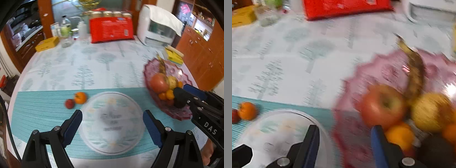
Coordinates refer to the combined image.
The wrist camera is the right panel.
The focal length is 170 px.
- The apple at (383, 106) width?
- 6.3 centimetres
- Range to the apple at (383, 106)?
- 21.2 centimetres
